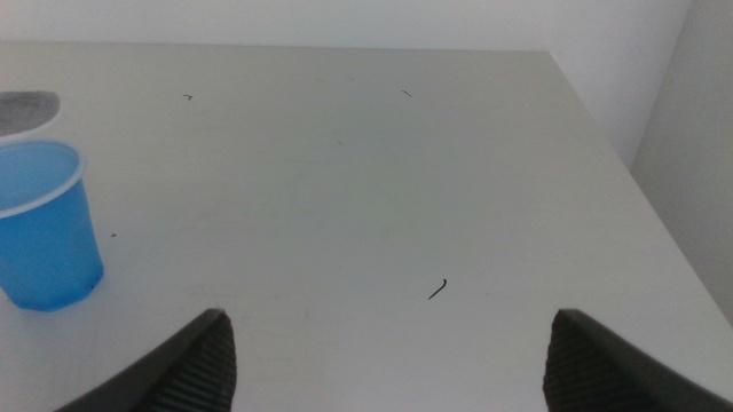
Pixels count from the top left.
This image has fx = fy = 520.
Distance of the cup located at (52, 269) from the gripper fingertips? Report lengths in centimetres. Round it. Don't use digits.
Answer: twenty-three centimetres
